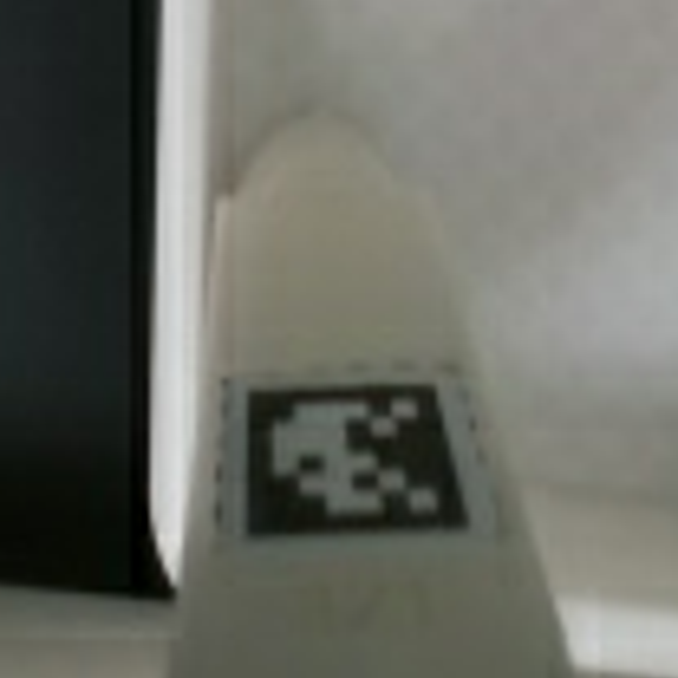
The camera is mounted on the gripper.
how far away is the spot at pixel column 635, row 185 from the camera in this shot About 0.179 metres
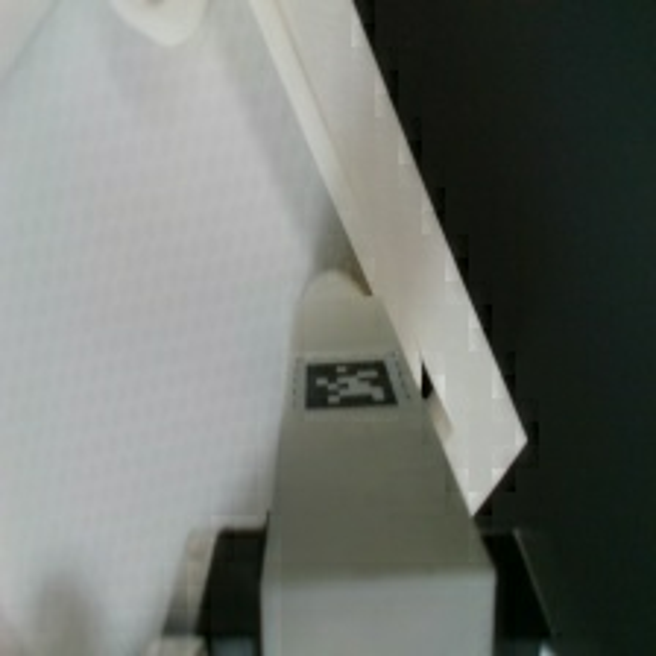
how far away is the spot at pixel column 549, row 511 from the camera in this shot About 0.205 metres
